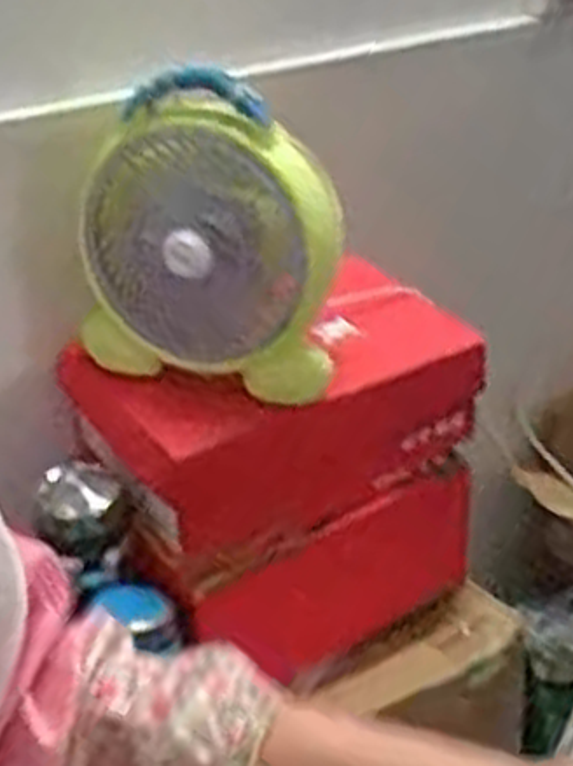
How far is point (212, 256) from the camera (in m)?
1.000
